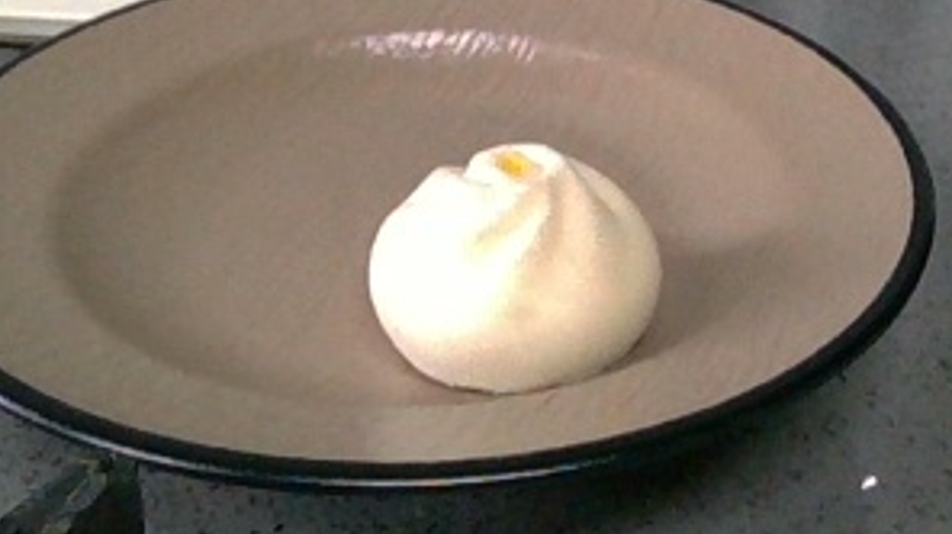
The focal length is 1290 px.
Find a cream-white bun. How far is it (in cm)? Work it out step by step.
Position in the image: (516, 268)
Edges: (376, 318), (650, 226)
Size in the image = sqrt((650 - 376)**2 + (318 - 226)**2) = 289 px
Actual size ~ 5.7 cm
Distance = focal length * actual size / size in the image = 1290 * 5.7 / 289 = 25.4 cm
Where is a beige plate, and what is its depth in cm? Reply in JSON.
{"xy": [146, 175], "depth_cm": 31.9}
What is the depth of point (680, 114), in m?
0.341
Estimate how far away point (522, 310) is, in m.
0.236
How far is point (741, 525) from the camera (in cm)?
25.6
